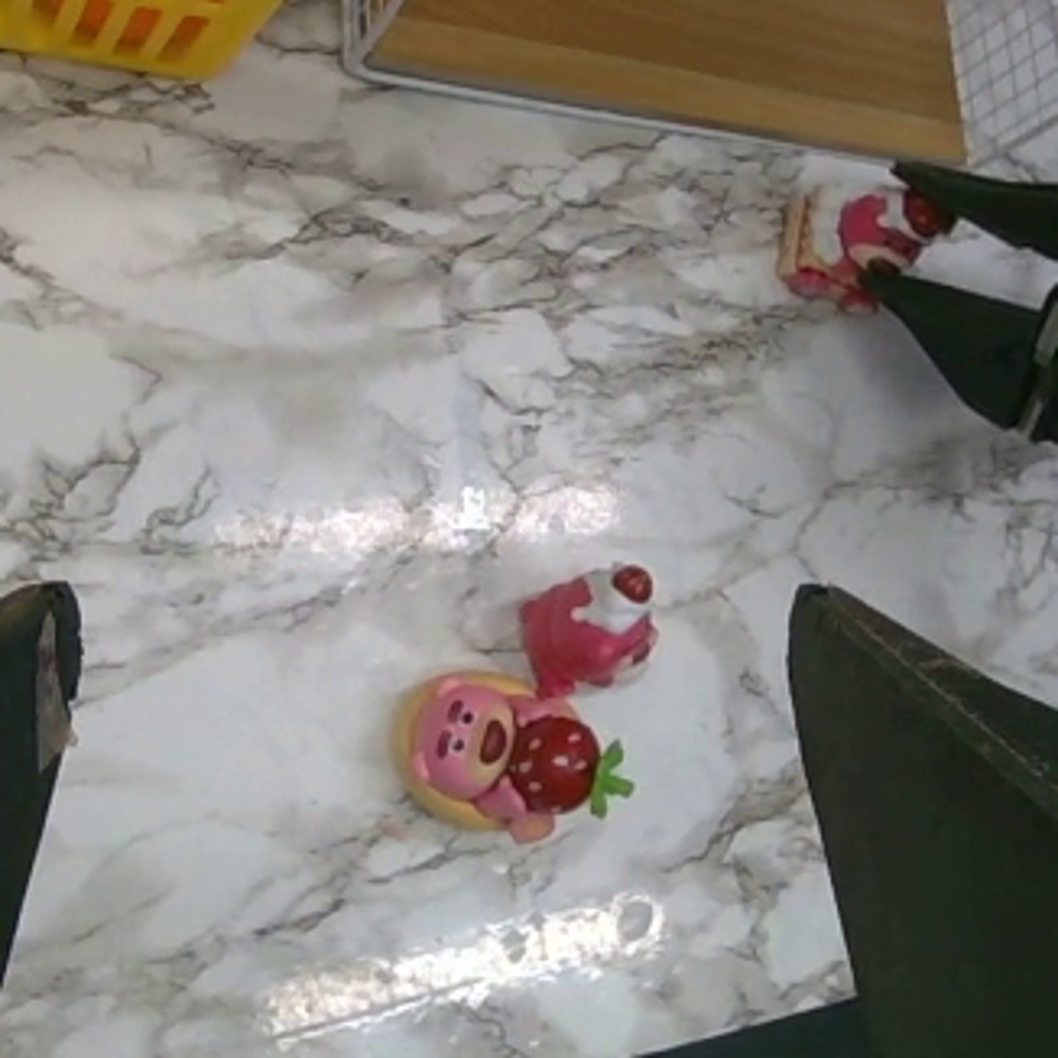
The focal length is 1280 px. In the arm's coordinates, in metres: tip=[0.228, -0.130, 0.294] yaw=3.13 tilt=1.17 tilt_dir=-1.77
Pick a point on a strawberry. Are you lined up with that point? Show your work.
Strawberry: at (563, 774)
Going straight down, the gripper lands at: (103, 726)
Offset right in the picture ≈ 0.134 m
Offset up in the picture ≈ -0.014 m
Picture right, in the arm's axes = (cos(yaw), sin(yaw)) = (cos(3.13), sin(3.13)) = (-1.000, 0.012)
Picture up, in the arm's axes = (-sin(yaw), cos(yaw)) = (-0.012, -1.000)
Move = offset right × picture right + offset up × picture up = 0.134 × (-1.000, 0.012) + (-0.014) × (-0.012, -1.000) = (-0.134, 0.016) m
Target = tip + move = (0.228, -0.130) + (-0.134, 0.016) = (0.094, -0.114) m
Length of the move = √((-0.134)² + 0.016²) = 0.135 m
Lined up (within 0.02 m)? 0.135 ≥ 0.02, so no
